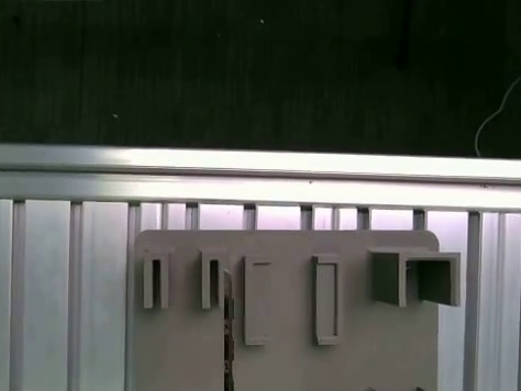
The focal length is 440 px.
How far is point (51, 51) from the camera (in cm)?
111.7
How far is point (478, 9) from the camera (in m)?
1.145
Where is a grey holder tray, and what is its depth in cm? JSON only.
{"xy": [335, 323], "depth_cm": 28.5}
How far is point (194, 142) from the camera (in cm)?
112.5
